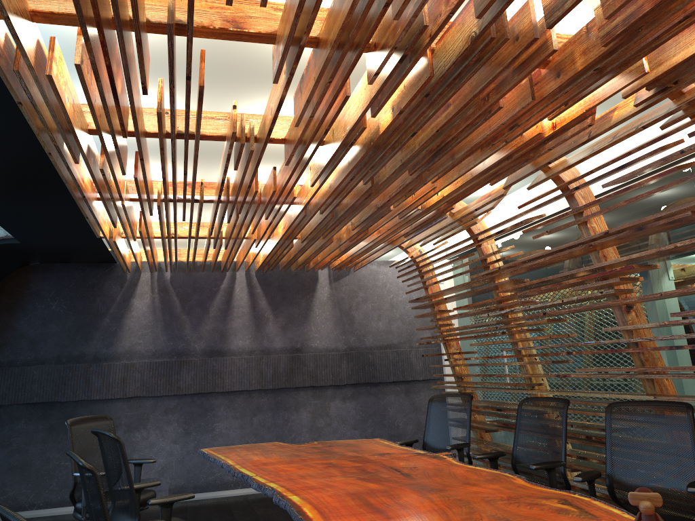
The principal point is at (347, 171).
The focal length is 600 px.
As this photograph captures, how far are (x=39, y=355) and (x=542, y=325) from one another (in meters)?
6.37

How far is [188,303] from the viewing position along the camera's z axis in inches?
330

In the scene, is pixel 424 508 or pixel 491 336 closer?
pixel 424 508

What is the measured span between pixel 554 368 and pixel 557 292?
87 cm

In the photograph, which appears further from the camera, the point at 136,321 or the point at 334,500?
the point at 136,321

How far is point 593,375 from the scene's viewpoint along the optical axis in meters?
4.68

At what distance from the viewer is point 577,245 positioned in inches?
180

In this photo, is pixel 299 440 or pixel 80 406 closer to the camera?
pixel 80 406

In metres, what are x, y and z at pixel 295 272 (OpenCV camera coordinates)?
(-0.78, 1.52, 8.92)

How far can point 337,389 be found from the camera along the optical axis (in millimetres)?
8550

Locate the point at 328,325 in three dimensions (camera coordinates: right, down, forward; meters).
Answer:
(-0.28, 2.28, 8.80)

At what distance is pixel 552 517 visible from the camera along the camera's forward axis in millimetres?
2816

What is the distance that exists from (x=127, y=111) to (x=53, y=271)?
558 cm

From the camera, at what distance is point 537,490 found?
340 centimetres

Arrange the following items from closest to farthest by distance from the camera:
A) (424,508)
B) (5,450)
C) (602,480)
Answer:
(424,508)
(602,480)
(5,450)

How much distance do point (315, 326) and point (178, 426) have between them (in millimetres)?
2261

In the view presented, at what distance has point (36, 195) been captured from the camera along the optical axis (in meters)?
4.99

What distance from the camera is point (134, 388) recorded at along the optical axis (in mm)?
7862

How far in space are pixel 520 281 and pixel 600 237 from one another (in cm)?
136

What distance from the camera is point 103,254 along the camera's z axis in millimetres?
7564

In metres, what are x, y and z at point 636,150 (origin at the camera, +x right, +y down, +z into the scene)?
(1.83, -0.13, 3.76)

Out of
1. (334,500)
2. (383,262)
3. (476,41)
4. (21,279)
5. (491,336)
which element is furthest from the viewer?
(383,262)

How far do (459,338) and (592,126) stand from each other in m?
3.46
